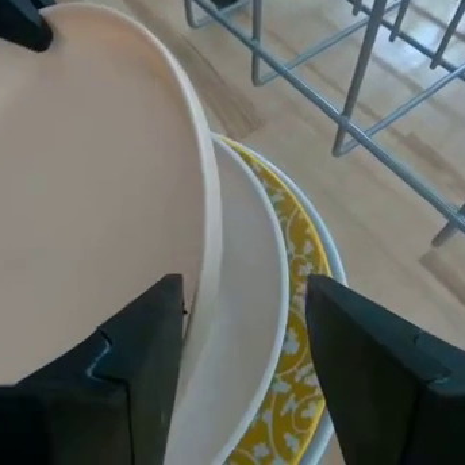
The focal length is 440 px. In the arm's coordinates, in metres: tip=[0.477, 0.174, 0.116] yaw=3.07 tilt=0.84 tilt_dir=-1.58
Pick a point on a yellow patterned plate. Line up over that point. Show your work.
Yellow patterned plate: pixel (281, 430)
Going straight down, the gripper lands at: (260, 346)
Error right in the picture ≈ 0.007 m
Error up in the picture ≈ -0.029 m
Picture right, in the arm's axes = (cos(yaw), sin(yaw)) = (cos(3.07), sin(3.07)) = (-0.997, 0.072)
Picture up, in the arm's axes = (-sin(yaw), cos(yaw)) = (-0.072, -0.997)
Move = error right * picture right + error up * picture up = 0.007 * (-0.997, 0.072) + (-0.029) * (-0.072, -0.997) = (-0.005, 0.029) m
New position = tip + move = (0.477, 0.174) + (-0.005, 0.029) = (0.472, 0.203) m
Length of the move = sqrt((-0.005)^2 + 0.029^2) = 0.029 m
Lined up before the move (within 0.02 m)? 0.029 >= 0.02, so no
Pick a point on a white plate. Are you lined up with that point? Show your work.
White plate: pixel (218, 402)
Going straight down, the gripper lands at: (260, 346)
Error right in the picture ≈ -0.017 m
Error up in the picture ≈ -0.019 m
Picture right, in the arm's axes = (cos(yaw), sin(yaw)) = (cos(3.07), sin(3.07)) = (-0.997, 0.072)
Picture up, in the arm's axes = (-sin(yaw), cos(yaw)) = (-0.072, -0.997)
Move = error right * picture right + error up * picture up = -0.017 * (-0.997, 0.072) + (-0.019) * (-0.072, -0.997) = (0.018, 0.018) m
New position = tip + move = (0.477, 0.174) + (0.018, 0.018) = (0.495, 0.192) m
Length of the move = sqrt(0.018^2 + 0.018^2) = 0.025 m
Lined up (within 0.02 m)? 0.025 >= 0.02, so no
